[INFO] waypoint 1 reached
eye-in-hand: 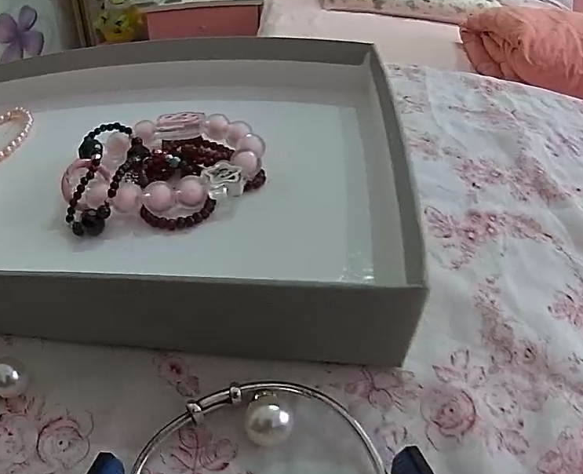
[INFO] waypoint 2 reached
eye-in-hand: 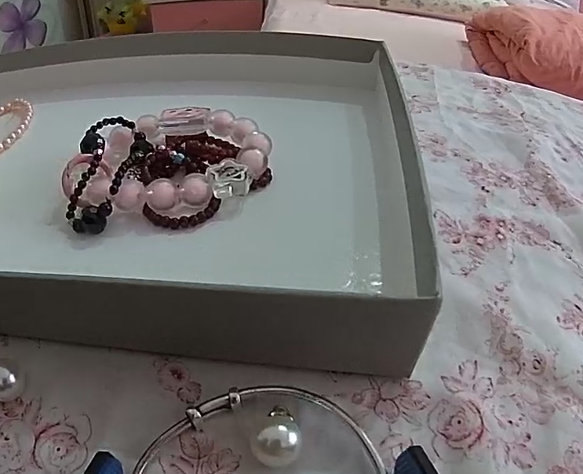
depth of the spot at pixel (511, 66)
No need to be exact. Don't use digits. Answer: one hundred centimetres
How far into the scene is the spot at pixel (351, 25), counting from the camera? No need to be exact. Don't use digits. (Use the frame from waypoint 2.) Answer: one hundred thirty-seven centimetres
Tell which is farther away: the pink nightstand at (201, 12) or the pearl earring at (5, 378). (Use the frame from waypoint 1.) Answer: the pink nightstand
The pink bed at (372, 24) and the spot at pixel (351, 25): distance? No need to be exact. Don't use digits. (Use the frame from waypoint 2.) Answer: seven centimetres
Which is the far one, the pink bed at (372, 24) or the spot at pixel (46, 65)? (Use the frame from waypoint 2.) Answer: the pink bed at (372, 24)
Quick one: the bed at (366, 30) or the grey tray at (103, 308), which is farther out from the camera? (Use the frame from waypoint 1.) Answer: the bed
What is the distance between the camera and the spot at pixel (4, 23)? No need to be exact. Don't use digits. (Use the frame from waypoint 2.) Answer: one hundred thirty-nine centimetres
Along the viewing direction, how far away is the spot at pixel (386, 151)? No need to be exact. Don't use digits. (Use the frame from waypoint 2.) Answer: twenty-two centimetres
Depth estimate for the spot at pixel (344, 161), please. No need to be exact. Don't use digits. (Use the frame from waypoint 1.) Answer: twenty-three centimetres
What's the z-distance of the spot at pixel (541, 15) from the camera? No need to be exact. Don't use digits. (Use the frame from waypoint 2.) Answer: ninety-nine centimetres
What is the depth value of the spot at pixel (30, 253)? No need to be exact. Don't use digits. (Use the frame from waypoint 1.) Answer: eighteen centimetres
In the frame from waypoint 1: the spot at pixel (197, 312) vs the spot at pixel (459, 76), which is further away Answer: the spot at pixel (459, 76)
